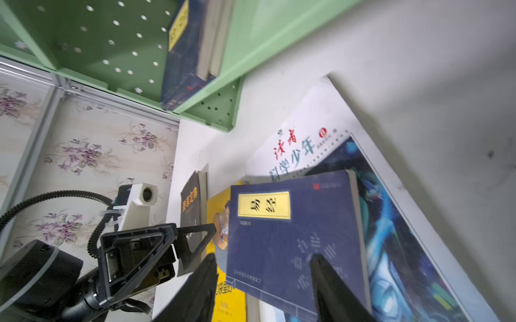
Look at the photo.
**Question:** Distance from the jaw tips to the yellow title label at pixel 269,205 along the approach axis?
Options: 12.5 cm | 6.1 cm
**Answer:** 12.5 cm

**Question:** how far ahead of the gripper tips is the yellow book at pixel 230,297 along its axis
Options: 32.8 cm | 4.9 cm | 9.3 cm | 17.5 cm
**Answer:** 9.3 cm

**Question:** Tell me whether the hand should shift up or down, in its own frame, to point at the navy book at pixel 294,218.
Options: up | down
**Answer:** down

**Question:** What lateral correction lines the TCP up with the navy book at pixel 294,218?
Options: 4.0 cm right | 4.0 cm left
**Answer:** 4.0 cm right

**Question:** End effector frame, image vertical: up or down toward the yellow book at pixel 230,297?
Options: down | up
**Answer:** down

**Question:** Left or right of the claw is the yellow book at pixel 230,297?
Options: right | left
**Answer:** left

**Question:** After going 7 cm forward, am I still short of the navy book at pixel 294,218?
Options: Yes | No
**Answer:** Yes

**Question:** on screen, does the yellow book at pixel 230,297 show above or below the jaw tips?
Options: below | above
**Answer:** below

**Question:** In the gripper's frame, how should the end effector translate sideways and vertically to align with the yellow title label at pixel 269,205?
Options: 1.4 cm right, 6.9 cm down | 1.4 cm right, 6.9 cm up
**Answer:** 1.4 cm right, 6.9 cm down

